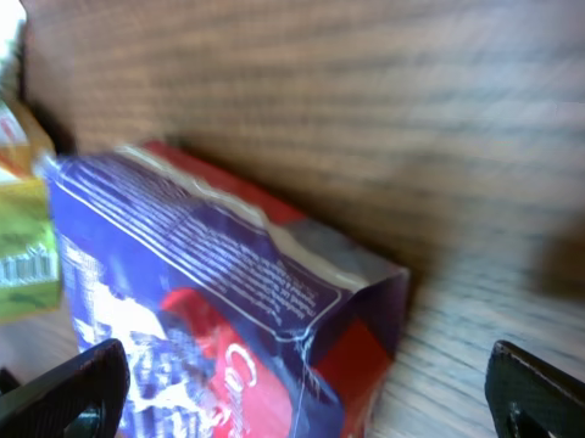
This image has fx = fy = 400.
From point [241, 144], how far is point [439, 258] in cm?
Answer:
8 centimeters
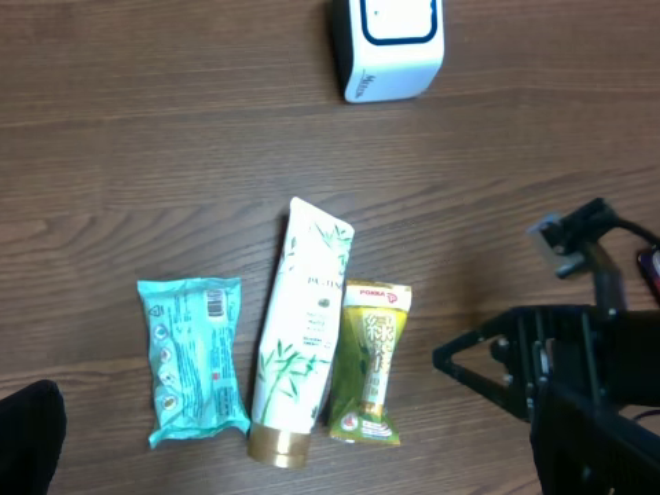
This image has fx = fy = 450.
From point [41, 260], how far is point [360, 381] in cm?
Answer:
28 centimeters
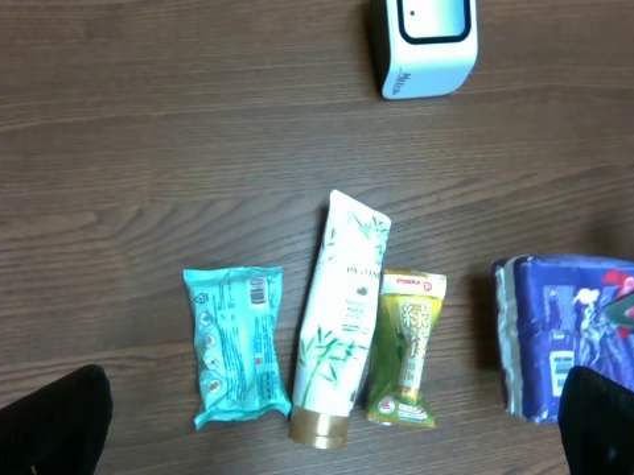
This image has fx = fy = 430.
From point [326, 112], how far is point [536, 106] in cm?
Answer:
24 centimeters
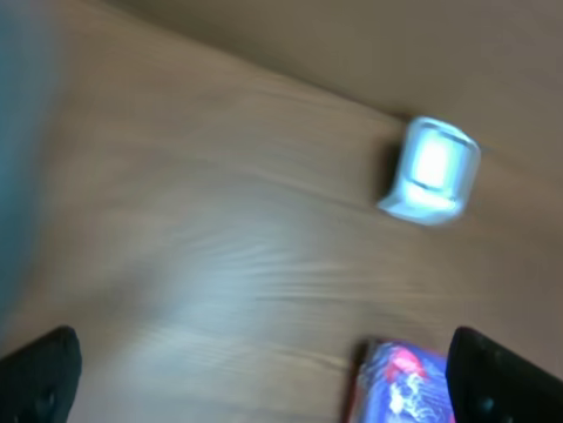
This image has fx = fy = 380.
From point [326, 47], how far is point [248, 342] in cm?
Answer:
40 centimeters
